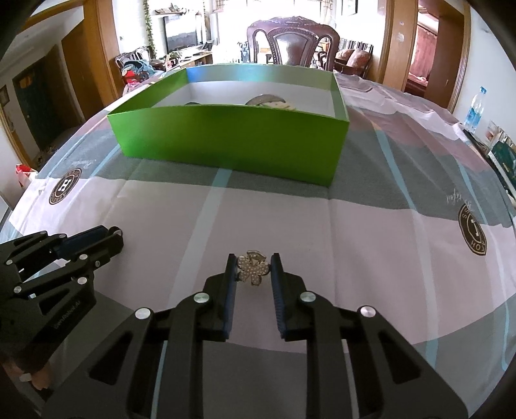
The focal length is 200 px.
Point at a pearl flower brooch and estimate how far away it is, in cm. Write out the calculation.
Pixel: (254, 270)
Endpoints: (253, 250), (253, 285)
Size in pixels = 285 - 250 = 35 px
Physical size ≈ 2.2 cm
Depth = focal length × physical size / size in pixels = 200 × 2.2 / 35 = 12.6 cm
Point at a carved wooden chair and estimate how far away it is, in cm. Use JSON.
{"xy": [292, 42], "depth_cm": 68.0}
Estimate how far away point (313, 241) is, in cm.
15.1
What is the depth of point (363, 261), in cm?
13.7
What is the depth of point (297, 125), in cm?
14.4
